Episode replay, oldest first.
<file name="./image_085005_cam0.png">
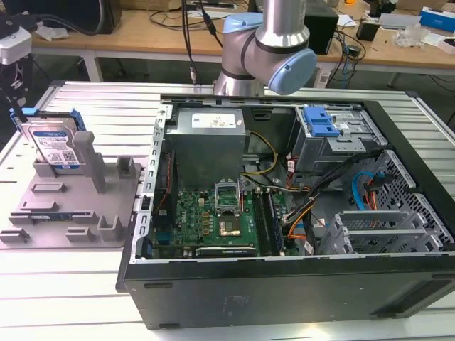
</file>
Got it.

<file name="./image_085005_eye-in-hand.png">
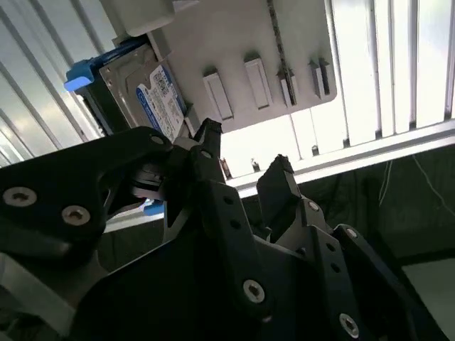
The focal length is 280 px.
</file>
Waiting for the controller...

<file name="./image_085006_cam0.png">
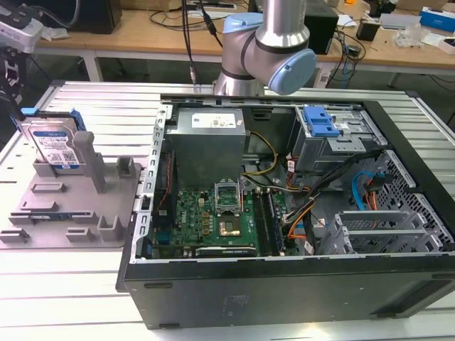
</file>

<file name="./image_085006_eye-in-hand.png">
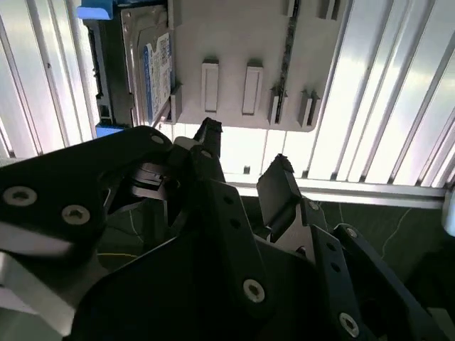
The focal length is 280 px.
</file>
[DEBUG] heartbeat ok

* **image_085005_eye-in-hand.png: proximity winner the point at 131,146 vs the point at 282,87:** The point at 131,146.
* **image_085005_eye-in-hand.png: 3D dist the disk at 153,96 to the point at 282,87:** 0.136m.
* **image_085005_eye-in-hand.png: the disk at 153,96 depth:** 0.234m.
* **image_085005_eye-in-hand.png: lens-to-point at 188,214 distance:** 0.094m.
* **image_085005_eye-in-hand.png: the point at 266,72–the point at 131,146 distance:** 0.245m.
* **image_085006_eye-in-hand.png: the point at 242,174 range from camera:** 0.389m.
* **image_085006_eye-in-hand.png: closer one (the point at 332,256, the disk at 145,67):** The point at 332,256.
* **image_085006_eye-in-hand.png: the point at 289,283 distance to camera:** 0.077m.
